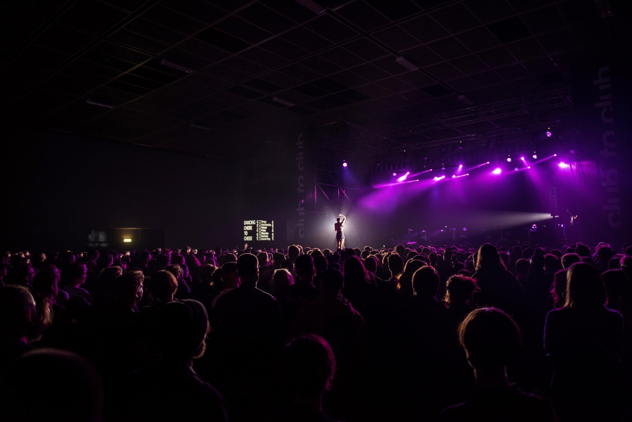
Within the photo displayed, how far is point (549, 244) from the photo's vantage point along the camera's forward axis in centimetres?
1744

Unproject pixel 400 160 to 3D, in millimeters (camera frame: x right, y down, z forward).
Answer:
(4113, -2449, 19688)

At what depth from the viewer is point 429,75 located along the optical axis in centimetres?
986

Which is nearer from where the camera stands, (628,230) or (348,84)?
(628,230)

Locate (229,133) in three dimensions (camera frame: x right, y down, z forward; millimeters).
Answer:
(-3239, -2901, 15141)

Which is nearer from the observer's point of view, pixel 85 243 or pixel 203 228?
pixel 85 243

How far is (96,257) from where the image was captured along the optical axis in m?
8.98

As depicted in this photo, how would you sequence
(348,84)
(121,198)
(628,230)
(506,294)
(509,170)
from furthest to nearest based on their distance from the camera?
(509,170) → (121,198) → (348,84) → (628,230) → (506,294)

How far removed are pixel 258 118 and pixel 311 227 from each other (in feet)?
13.0

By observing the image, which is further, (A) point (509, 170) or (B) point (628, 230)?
(A) point (509, 170)

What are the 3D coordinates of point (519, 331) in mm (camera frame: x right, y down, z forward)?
(818, 484, 1615)

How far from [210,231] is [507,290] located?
17.2 m

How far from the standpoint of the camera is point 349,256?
24.6ft

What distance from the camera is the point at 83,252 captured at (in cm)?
1185

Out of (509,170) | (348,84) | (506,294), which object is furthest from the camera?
(509,170)

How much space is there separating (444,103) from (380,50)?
4.25 metres

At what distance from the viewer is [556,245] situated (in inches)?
651

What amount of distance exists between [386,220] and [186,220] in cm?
1109

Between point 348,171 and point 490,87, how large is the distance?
1039 cm

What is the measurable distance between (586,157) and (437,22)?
460cm

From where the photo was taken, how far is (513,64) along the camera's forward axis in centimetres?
923

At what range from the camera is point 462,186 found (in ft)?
71.4

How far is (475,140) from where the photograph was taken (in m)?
16.5
